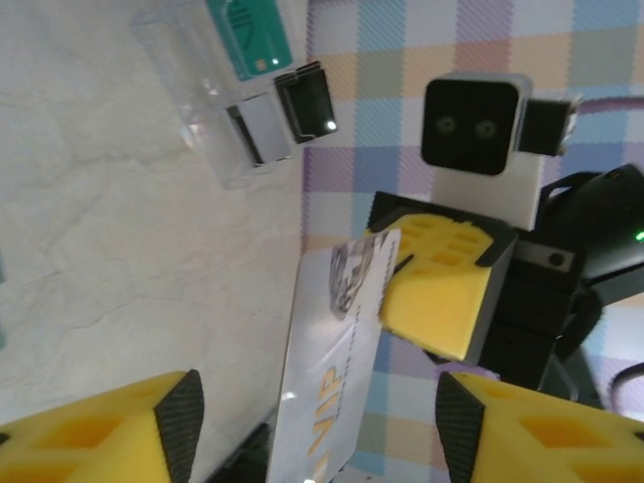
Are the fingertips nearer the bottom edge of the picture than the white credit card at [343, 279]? Yes
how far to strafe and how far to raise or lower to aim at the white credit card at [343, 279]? Right: 6 millimeters, up: 20 millimeters
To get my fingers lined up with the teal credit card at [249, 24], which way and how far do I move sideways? Left: 62 millimeters
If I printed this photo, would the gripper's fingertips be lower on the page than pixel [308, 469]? No
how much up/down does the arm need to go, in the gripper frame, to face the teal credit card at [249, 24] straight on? Up: 95 millimeters
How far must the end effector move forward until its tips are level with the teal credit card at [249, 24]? 347 millimeters
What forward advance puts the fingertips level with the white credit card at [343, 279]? 18 millimeters
